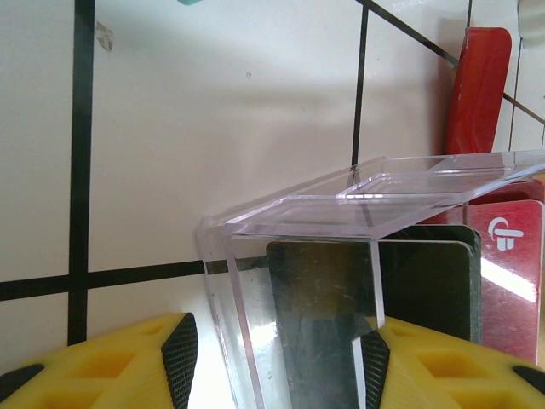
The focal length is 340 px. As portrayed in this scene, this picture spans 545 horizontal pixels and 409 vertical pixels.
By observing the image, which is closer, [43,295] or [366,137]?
[43,295]

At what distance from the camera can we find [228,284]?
0.104 m

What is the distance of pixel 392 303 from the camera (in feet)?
0.293

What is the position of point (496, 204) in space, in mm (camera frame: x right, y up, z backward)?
(65, 0, -96)

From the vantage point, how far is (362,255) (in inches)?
2.99

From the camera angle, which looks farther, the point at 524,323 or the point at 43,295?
the point at 524,323

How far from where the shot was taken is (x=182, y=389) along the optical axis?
0.271ft

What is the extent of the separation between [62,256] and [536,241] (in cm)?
12.6

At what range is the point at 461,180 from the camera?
10.7 cm

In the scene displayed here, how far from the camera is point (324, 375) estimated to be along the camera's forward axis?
0.088 meters

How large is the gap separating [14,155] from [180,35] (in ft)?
0.159

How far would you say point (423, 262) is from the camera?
0.084 metres

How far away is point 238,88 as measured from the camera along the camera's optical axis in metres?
0.100

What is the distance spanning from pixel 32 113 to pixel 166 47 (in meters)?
0.035

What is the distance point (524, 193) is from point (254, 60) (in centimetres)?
8.9

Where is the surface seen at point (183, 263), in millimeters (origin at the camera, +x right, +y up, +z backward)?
(-24, -16, -93)

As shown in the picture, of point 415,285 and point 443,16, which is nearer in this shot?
point 415,285

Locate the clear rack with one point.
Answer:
[341, 197]
